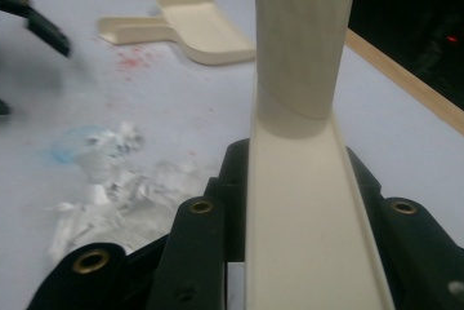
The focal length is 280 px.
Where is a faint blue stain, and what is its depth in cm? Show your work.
Location: (71, 144)
Endpoints: (55, 159), (91, 125)
Size in the image = √((91 - 55)² + (159 - 125)²) = 50 px
Actual size ≈ 4.1 cm
Depth = focal length × actual size / size in the image = 280 × 4.1 / 50 = 23.0 cm
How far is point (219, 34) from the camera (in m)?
0.393
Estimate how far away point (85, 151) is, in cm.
22.5
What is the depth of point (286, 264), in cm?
6.4
